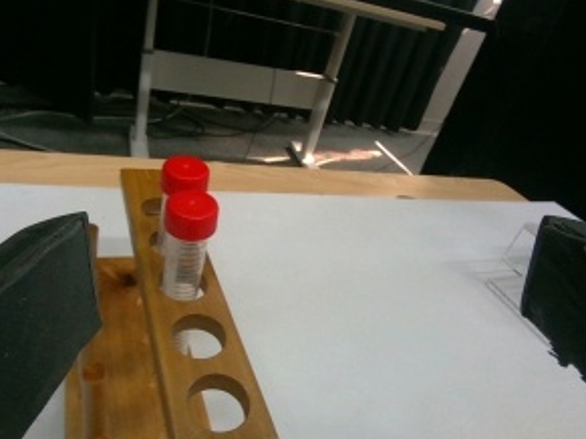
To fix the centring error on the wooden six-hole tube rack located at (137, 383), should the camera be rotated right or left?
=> left
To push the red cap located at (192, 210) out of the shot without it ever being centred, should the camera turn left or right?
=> right
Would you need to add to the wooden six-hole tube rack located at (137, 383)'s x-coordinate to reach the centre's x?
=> yes
